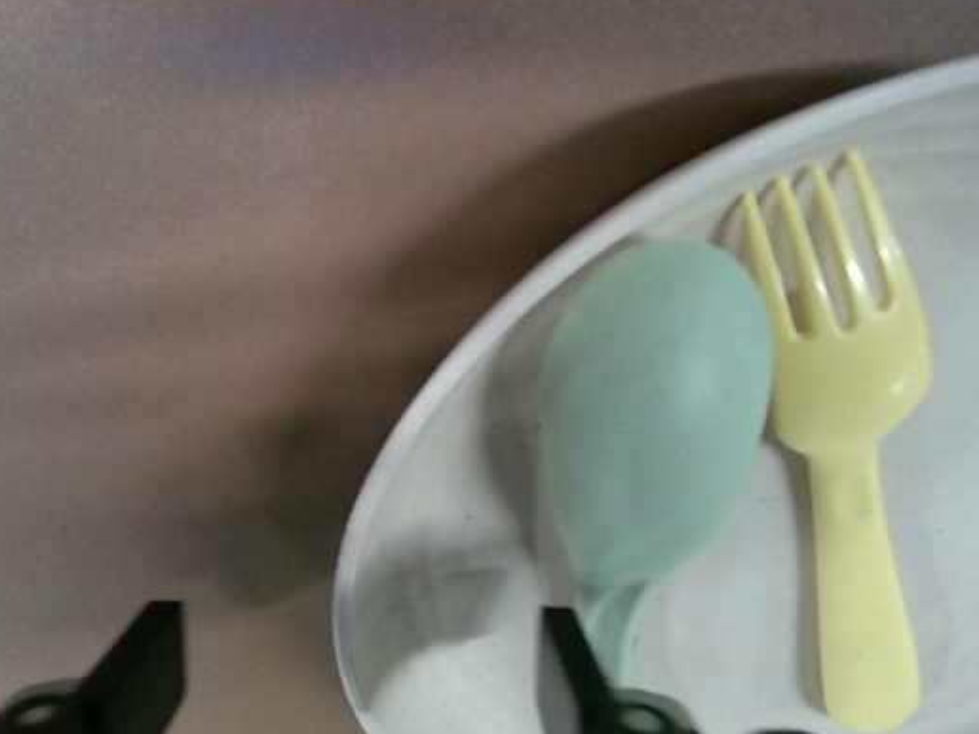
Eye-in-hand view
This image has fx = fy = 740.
> Lining up with the fork at <848, 430> — what's the left/right and up/down move for the gripper? It may not be in the frame, in which case answer "can't see it".
Adjust 88 mm right and 56 mm up.
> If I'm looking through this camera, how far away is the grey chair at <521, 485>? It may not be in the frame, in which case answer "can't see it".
can't see it
